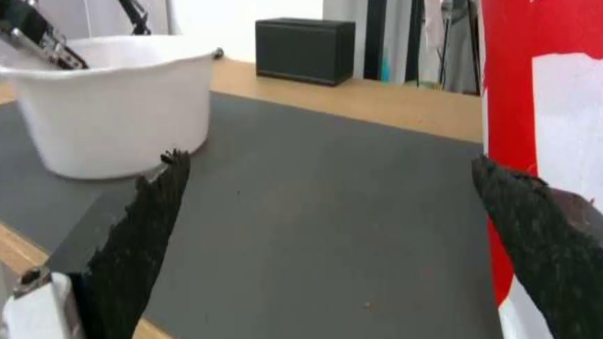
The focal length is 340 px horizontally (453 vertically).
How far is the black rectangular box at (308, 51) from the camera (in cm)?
79.2
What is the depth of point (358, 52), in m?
1.033
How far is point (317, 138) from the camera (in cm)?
48.7
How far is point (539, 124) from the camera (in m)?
0.155
